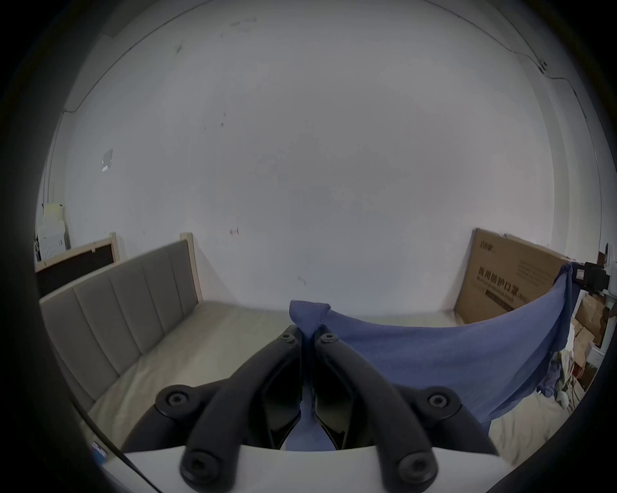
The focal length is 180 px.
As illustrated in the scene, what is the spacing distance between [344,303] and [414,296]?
382mm

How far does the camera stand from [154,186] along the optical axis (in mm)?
795

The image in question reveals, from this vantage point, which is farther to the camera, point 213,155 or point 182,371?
point 213,155

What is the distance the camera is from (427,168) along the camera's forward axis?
0.680 m

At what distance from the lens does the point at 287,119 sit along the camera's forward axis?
0.681 m

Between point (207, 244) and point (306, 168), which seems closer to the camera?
point (306, 168)

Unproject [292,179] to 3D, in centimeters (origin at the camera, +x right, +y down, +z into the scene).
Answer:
(-7.2, -29.3, 75.2)

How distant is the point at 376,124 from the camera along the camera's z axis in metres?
0.654

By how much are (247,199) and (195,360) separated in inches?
27.94

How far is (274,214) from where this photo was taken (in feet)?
2.613

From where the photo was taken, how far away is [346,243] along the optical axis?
2.633 feet

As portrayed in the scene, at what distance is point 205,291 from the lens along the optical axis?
92.5 centimetres

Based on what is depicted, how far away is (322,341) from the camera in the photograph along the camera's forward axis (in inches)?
3.30

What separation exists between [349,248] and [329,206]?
0.207 m

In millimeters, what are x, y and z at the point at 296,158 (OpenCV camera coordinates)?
(-54, -383, 727)

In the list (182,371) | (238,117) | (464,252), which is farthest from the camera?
(464,252)

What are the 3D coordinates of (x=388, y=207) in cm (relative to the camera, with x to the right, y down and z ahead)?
(35.5, -17.7, 74.7)

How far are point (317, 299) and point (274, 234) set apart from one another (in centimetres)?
38.2

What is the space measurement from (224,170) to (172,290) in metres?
0.617

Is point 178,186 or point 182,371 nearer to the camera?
point 182,371

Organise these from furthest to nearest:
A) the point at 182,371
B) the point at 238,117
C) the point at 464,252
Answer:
1. the point at 464,252
2. the point at 238,117
3. the point at 182,371

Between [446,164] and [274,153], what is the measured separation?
2.709ft

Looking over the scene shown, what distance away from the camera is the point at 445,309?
852 mm
